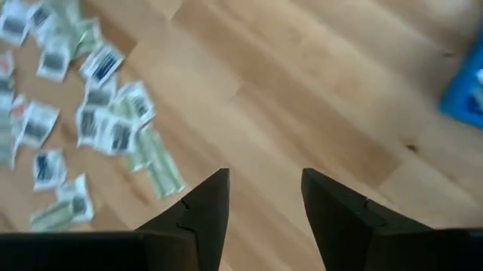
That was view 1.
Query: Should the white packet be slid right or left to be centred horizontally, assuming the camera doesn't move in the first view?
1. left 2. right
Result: 2
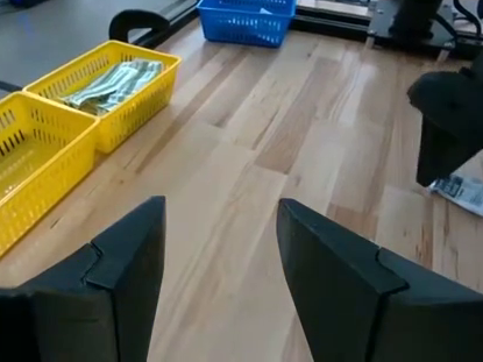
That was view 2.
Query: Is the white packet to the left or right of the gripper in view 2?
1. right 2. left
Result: 1
